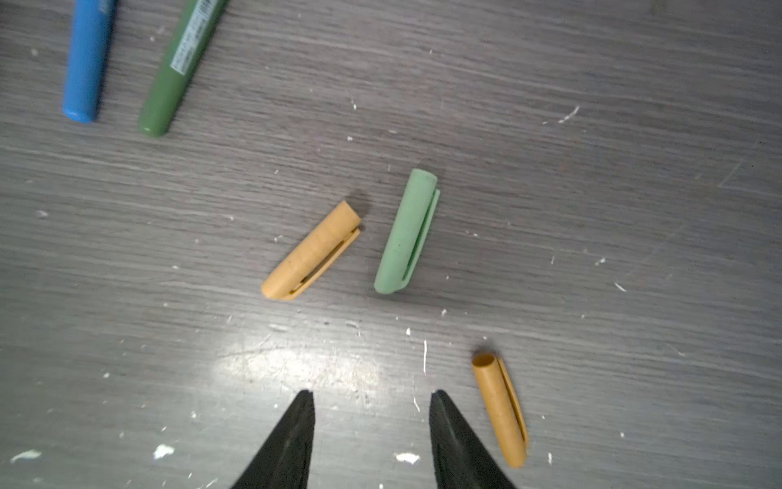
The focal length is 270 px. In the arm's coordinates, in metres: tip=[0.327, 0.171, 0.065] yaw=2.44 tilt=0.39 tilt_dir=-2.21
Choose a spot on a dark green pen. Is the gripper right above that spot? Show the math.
Dark green pen: at (164, 90)
Going straight down, the gripper lands at: (373, 339)
Offset right in the picture ≈ -0.093 m
Offset up in the picture ≈ 0.115 m
Picture right, in the arm's axes = (cos(yaw), sin(yaw)) = (cos(2.44), sin(2.44)) = (-0.764, 0.645)
Picture up, in the arm's axes = (-sin(yaw), cos(yaw)) = (-0.645, -0.764)
Move = offset right * picture right + offset up * picture up = -0.093 * (-0.764, 0.645) + 0.115 * (-0.645, -0.764) = (-0.003, -0.148) m
Goal = tip + move = (0.327, 0.171) + (-0.003, -0.148) = (0.324, 0.023) m
Length of the move = sqrt((-0.003)^2 + (-0.148)^2) = 0.148 m
Lined up (within 0.02 m)? 0.148 >= 0.02, so no
